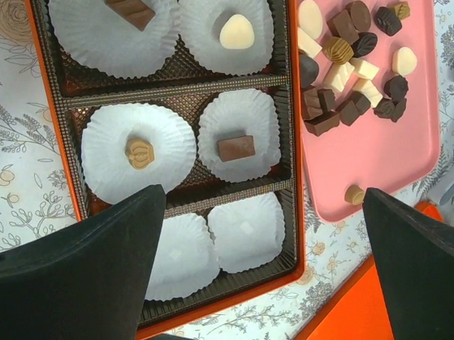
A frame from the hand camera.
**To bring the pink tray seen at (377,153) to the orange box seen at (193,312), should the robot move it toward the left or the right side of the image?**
left

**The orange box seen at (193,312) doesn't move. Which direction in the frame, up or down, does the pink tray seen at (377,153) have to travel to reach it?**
down

